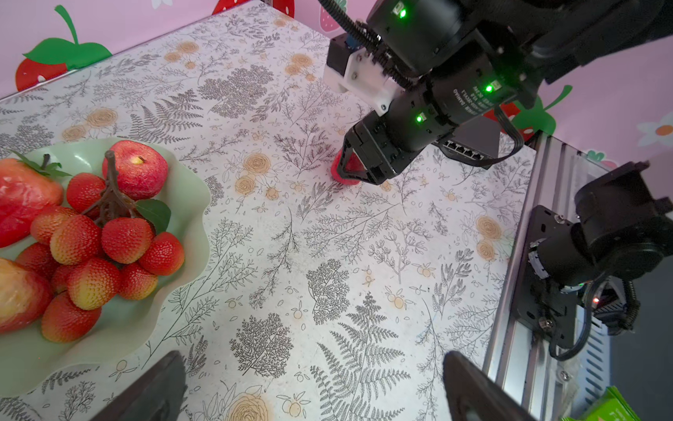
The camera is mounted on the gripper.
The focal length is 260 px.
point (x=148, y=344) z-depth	24.5cm
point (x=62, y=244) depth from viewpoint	20.4cm
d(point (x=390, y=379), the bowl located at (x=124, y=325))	26.3cm
